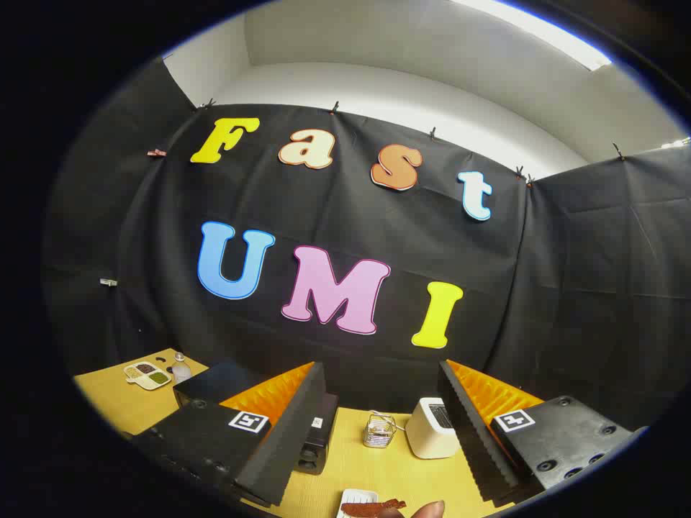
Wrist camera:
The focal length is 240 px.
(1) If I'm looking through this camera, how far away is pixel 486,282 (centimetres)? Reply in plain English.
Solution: From the lens, pixel 486,282 is about 84.3 cm away.
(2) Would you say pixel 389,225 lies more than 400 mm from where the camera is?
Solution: yes
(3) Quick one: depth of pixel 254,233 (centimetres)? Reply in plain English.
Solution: Relative to the camera, pixel 254,233 sits at a depth of 83.1 cm.
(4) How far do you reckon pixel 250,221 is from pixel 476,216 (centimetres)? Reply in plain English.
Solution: The segment joining pixel 250,221 and pixel 476,216 has a length of 90.4 cm.
